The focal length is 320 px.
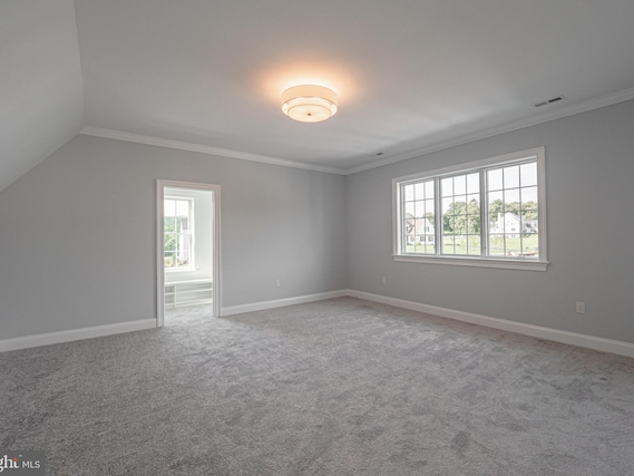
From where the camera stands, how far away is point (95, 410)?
2317 mm

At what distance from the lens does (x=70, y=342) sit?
3.84m

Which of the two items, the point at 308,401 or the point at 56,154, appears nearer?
the point at 308,401

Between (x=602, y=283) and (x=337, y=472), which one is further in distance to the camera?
(x=602, y=283)

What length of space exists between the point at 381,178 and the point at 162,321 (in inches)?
168

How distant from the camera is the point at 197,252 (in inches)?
269

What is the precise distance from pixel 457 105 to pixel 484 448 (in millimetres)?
3157

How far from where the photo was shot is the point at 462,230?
4.71 meters

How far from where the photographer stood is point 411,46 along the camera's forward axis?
238cm

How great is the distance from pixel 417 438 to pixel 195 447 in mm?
1317

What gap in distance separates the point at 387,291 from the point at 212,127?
3896 mm

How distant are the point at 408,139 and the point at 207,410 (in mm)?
4146

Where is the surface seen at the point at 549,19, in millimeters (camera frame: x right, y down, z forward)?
(1542, -1445, 2087)

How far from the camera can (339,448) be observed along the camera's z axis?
72.9 inches

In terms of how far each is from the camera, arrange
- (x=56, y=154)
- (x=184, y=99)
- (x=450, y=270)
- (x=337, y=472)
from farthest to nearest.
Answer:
(x=450, y=270) → (x=56, y=154) → (x=184, y=99) → (x=337, y=472)

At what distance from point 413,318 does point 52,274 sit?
4.69 metres

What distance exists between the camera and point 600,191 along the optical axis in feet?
10.9

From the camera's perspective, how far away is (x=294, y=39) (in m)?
2.30

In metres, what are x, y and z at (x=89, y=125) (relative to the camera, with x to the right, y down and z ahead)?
(-2.77, -1.37, 3.98)

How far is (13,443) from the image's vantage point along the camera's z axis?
1961 millimetres

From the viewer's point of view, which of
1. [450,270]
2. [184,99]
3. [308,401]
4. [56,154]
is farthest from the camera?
[450,270]

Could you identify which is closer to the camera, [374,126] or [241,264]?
[374,126]

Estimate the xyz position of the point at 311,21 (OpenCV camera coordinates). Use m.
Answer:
(-0.03, -1.42, 2.11)
